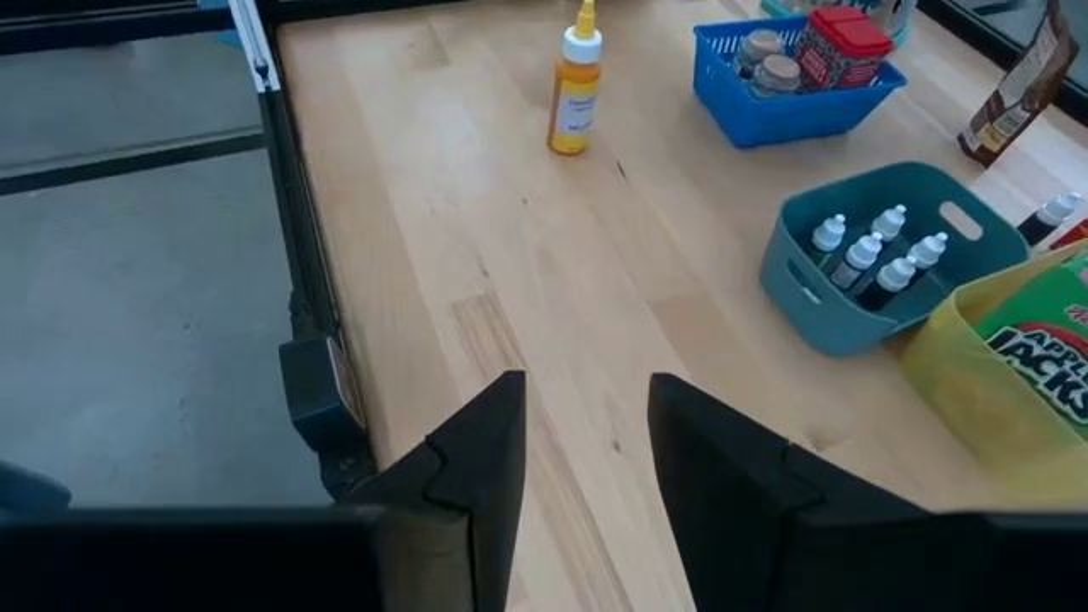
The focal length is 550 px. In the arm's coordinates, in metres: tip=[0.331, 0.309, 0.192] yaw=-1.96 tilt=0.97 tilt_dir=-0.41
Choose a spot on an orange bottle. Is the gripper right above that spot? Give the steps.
Orange bottle: pixel (580, 62)
Where the gripper would land: (545, 571)
Offset right in the picture ≈ 0.020 m
Offset up in the picture ≈ 0.316 m
Picture right, in the arm's axes = (cos(yaw), sin(yaw)) = (cos(-1.96), sin(-1.96)) = (-0.379, -0.925)
Picture up, in the arm's axes = (-sin(yaw), cos(yaw)) = (0.925, -0.379)
Move = offset right × picture right + offset up × picture up = 0.020 × (-0.379, -0.925) + 0.316 × (0.925, -0.379) = (0.285, -0.138) m
Goal = tip + move = (0.331, 0.309) + (0.285, -0.138) = (0.616, 0.171) m
Length of the move = √(0.285² + (-0.138)²) = 0.317 m
Lined up (within 0.02 m)? 0.317 ≥ 0.02, so no
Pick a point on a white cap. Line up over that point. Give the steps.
White cap: pixel (889, 221)
Where the gripper would land: (545, 571)
Offset right in the picture ≈ 0.238 m
Offset up in the picture ≈ 0.220 m
Picture right, in the arm's axes = (cos(yaw), sin(yaw)) = (cos(-1.96), sin(-1.96)) = (-0.379, -0.925)
Picture up, in the arm's axes = (-sin(yaw), cos(yaw)) = (0.925, -0.379)
Move = offset right × picture right + offset up × picture up = 0.238 × (-0.379, -0.925) + 0.220 × (0.925, -0.379) = (0.113, -0.304) m
Goal = tip + move = (0.331, 0.309) + (0.113, -0.304) = (0.444, 0.005) m
Length of the move = √(0.113² + (-0.304)²) = 0.324 m
Lined up before moving (within 0.02 m)? 0.324 ≥ 0.02, so no
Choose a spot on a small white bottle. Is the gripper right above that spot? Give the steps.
Small white bottle: pixel (862, 252)
Where the gripper would land: (545, 571)
Offset right in the picture ≈ 0.206 m
Offset up in the picture ≈ 0.187 m
Picture right, in the arm's axes = (cos(yaw), sin(yaw)) = (cos(-1.96), sin(-1.96)) = (-0.379, -0.925)
Picture up, in the arm's axes = (-sin(yaw), cos(yaw)) = (0.925, -0.379)
Move = offset right × picture right + offset up × picture up = 0.206 × (-0.379, -0.925) + 0.187 × (0.925, -0.379) = (0.095, -0.261) m
Goal = tip + move = (0.331, 0.309) + (0.095, -0.261) = (0.426, 0.048) m
Length of the move = √(0.095² + (-0.261)²) = 0.278 m
Lined up (within 0.02 m)? 0.278 ≥ 0.02, so no
